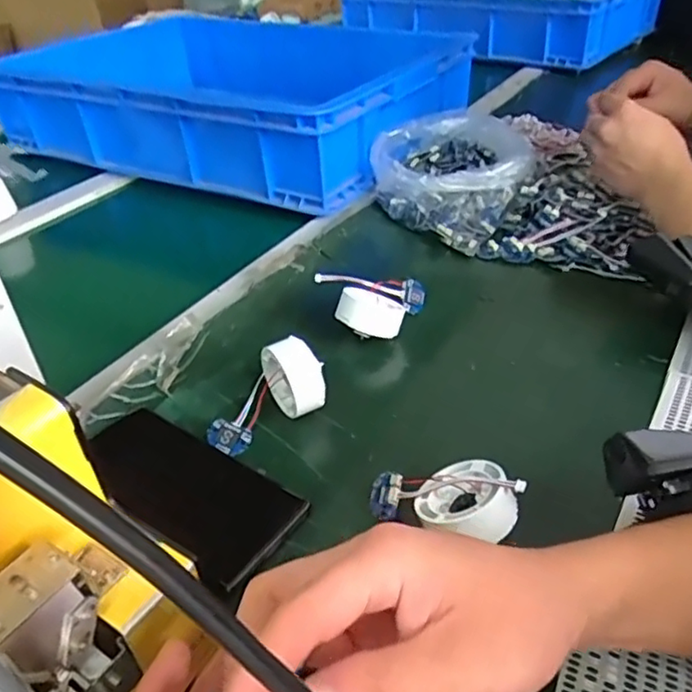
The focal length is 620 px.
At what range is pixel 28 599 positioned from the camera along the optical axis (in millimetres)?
233

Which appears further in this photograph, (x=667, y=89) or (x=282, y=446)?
(x=667, y=89)

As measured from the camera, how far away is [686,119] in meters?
0.691

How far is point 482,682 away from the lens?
0.676ft

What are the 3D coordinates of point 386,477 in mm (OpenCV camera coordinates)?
(25, 81, 381)

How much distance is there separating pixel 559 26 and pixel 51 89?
32.65 inches

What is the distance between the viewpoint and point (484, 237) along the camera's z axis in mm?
642

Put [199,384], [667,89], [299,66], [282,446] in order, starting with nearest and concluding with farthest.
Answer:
[282,446] < [199,384] < [667,89] < [299,66]

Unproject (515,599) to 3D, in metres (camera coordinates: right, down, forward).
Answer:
(0.060, 0.090, 0.215)

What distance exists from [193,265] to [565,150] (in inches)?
21.00

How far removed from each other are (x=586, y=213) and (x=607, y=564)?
1.466 ft

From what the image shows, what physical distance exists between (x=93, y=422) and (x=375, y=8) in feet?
3.691

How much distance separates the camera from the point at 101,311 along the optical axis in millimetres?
1085

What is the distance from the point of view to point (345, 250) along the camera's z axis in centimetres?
64.3

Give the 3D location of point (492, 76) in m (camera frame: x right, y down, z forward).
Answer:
(0.290, -0.533, 1.235)

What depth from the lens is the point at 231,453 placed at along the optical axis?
42.3 centimetres

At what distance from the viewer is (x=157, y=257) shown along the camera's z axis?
90.5cm

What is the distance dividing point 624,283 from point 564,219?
0.088 m

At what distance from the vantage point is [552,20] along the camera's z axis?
1068mm

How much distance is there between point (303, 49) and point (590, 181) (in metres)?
0.592

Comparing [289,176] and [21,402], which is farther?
[289,176]

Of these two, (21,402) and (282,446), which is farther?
(282,446)

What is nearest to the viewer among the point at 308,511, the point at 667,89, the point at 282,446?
the point at 308,511
